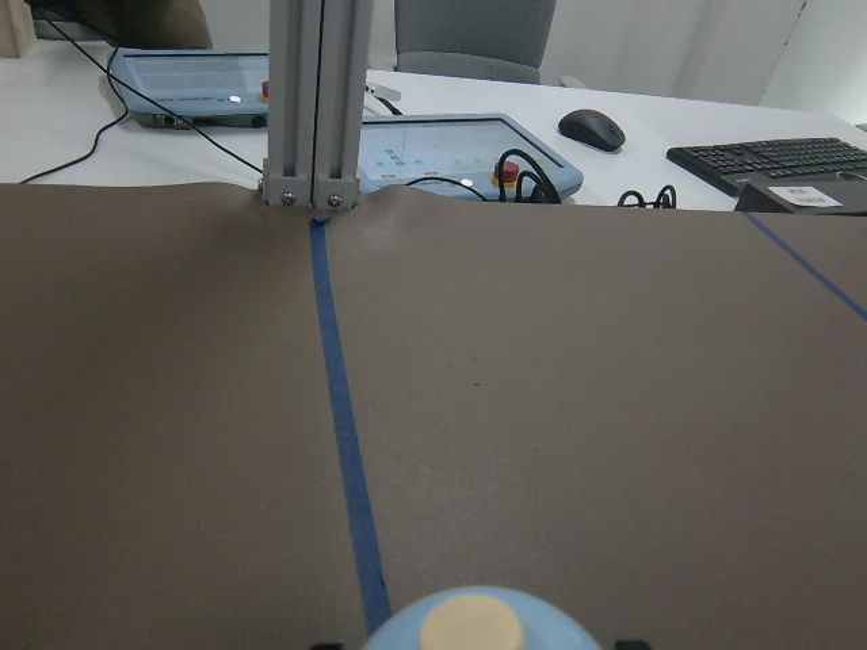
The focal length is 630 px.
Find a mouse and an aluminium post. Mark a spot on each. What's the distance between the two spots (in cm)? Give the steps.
Mouse: at (591, 127), depth ≈ 92.9 cm
Aluminium post: at (317, 100), depth ≈ 42.4 cm
Offset across the image ≈ 34.2 cm
Depth offset = 92.9 − 42.4 = 50.5 cm
Total distance = √(offset across the image² + depth offset²) = √(34.2² + 50.5²) = 61.0 cm
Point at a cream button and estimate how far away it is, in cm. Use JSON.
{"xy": [469, 631], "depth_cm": 14.6}
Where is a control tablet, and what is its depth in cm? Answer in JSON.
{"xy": [466, 153], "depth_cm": 76.9}
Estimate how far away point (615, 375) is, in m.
0.36
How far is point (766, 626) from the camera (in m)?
0.25
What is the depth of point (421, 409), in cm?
31.9
